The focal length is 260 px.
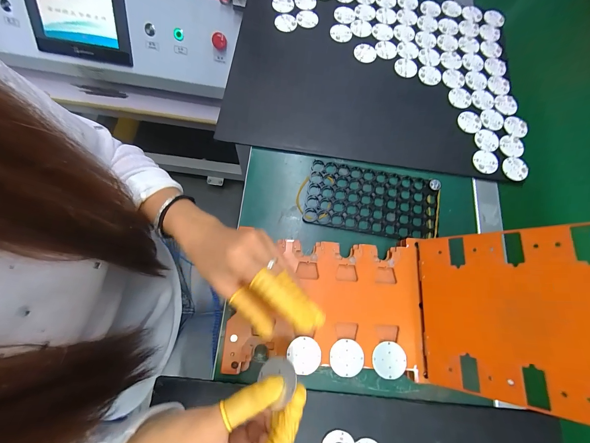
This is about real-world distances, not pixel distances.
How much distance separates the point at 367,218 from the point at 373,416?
247 mm

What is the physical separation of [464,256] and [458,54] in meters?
0.394

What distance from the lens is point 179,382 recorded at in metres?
0.308

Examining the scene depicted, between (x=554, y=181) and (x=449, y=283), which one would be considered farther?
(x=554, y=181)

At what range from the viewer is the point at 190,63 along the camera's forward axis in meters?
0.574

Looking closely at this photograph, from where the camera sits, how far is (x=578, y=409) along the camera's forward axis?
210mm

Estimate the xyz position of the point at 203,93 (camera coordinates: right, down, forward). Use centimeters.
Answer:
(-21.5, -30.2, 61.3)

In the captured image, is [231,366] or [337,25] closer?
[231,366]

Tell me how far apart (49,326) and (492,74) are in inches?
27.61

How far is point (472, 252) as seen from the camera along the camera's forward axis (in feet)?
0.944

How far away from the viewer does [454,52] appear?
46.8cm

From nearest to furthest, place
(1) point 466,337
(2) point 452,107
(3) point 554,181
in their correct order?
(1) point 466,337, (2) point 452,107, (3) point 554,181

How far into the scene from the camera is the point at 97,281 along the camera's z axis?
27.1 centimetres

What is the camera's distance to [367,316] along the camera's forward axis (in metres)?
0.316

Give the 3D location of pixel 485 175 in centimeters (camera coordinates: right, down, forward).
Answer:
(29.7, -7.2, 40.6)

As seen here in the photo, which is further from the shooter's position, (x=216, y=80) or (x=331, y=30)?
(x=216, y=80)

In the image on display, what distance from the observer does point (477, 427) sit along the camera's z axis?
12.28 inches

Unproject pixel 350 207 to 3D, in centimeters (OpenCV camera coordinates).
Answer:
(8.1, -2.1, 38.0)

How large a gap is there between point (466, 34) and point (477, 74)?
0.091 metres

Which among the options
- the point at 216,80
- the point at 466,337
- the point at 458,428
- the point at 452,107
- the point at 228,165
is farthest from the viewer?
the point at 228,165

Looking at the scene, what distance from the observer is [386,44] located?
45.8cm

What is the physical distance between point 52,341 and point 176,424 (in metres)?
0.131

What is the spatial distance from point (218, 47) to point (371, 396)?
2.220 feet
